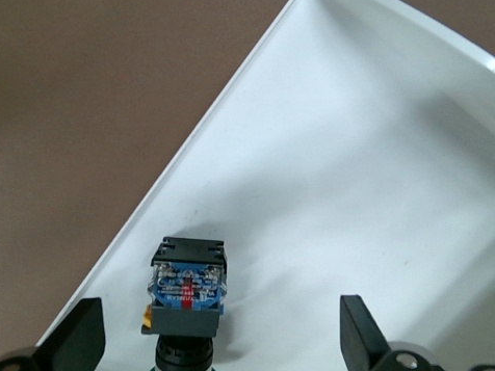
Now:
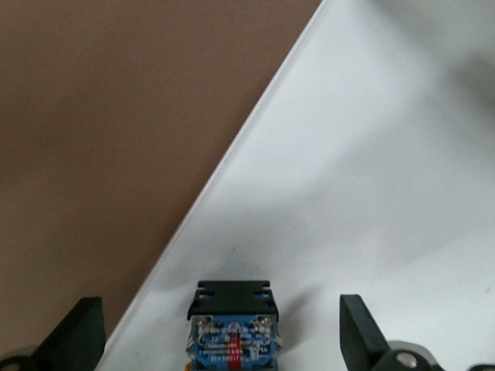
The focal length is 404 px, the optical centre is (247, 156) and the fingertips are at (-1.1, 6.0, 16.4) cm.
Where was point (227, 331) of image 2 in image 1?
[182, 276]
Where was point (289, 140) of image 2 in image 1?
[248, 122]
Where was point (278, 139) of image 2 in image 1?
[238, 121]
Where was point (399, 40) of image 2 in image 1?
[347, 46]
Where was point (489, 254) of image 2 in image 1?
[409, 232]
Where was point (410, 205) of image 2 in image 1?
[346, 185]
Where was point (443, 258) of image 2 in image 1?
[370, 233]
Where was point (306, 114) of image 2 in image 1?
[263, 102]
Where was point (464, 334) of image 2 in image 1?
[383, 298]
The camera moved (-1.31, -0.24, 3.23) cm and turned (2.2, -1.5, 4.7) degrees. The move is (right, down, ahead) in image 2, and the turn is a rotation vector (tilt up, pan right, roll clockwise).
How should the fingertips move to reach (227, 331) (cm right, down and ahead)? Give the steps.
In image 1: (182, 276)
Lens distortion: small
With the camera's turn undone = (182, 276) rotated by (-2.2, 1.5, -4.7) degrees = (203, 297)
Disparity in y = 297 - 331 = -34 px
Pixels from centre = 297 - 156 = 141 px
Depth = (focal length × move down - pixels from centre × move ahead) / disparity = (404 × (-0.24) - 141 × 3.23) / (-34) = (-96.96 - 455.43) / (-34) = -552.39 / (-34) = 16.2 cm
Right of the camera = (x - centre x) × depth / focal length = (227 - 247) × 16.2 / 404 = -0.8 cm
Down from the camera = (y - centre y) × depth / focal length = (331 - 156) × 16.2 / 404 = 7.0 cm
Offset = (right, down, depth) - fingertips = (-0.8, 7.0, 16.2) - (-1.1, 6.0, 16.4) = (0.3, 1.0, -0.2) cm
Between the fingers? maybe
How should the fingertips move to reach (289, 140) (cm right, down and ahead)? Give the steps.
In image 1: (248, 122)
Lens distortion: small
With the camera's turn undone = (248, 122) rotated by (-2.2, 1.5, -4.7) degrees = (256, 137)
Disparity in x = 256 - 289 = -33 px
Pixels from centre = 256 - 247 = 9 px
Depth = (focal length × move right - pixels from centre × move ahead) / disparity = (404 × (-1.31) - 9 × 3.23) / (-33) = (-529.24 - 29.07) / (-33) = -558.31 / (-33) = 16.9 cm
Right of the camera = (x - centre x) × depth / focal length = (289 - 247) × 16.9 / 404 = 1.8 cm
Down from the camera = (y - centre y) × depth / focal length = (140 - 156) × 16.9 / 404 = -0.7 cm
Offset = (right, down, depth) - fingertips = (1.8, -0.7, 16.9) - (-1.1, 6.0, 16.4) = (2.9, -6.7, 0.5) cm
Between the fingers? no
